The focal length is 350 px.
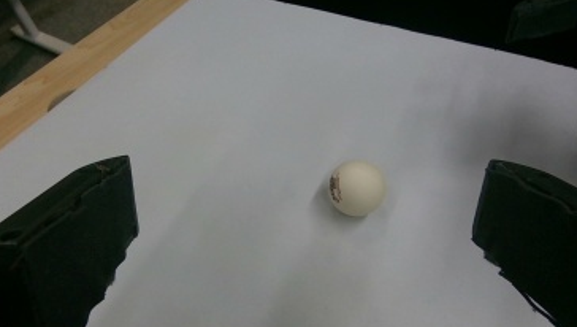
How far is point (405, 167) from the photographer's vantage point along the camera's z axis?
0.941ft

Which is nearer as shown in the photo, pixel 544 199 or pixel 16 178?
pixel 544 199

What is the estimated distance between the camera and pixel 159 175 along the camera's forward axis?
0.280 metres

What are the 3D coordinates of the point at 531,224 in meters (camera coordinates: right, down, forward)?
(0.045, 0.011, 0.066)

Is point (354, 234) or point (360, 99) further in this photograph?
point (360, 99)

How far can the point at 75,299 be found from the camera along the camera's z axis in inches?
2.58

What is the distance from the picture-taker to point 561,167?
0.289 metres

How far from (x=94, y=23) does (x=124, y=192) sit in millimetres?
1876

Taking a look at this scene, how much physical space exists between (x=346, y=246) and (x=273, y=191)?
0.070m

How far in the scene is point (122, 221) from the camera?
0.080m

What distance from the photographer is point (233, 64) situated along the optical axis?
1.209ft

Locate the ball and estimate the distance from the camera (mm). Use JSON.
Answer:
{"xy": [357, 188], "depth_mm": 232}

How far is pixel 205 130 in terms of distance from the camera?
0.309m

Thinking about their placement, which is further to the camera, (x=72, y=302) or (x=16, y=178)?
(x=16, y=178)

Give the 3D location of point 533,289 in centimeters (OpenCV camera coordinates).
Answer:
(4.6, 2.4, 6.7)

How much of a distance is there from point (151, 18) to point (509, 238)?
1.651 ft

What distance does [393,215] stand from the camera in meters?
0.261

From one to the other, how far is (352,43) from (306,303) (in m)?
0.288
